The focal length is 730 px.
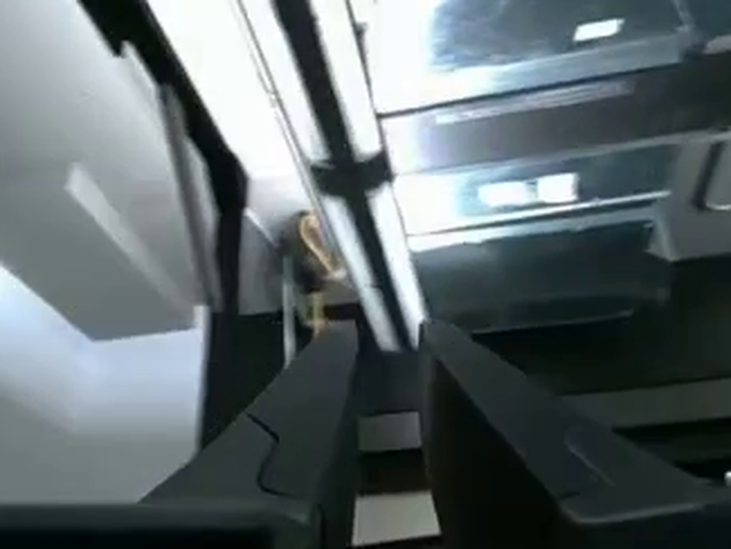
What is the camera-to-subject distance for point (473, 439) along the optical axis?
81 millimetres

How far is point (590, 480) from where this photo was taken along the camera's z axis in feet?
0.21

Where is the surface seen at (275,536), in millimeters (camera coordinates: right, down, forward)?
(-5, 13, 37)

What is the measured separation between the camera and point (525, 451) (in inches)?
2.70

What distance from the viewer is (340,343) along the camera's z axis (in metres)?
0.10

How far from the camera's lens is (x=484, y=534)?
0.08 meters

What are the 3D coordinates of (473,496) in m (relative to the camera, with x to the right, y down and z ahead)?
(0.012, 0.025, 0.084)

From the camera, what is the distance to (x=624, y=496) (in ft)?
0.20

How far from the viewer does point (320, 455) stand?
0.07 metres

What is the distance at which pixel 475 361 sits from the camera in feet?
0.29

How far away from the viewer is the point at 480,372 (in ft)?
0.29
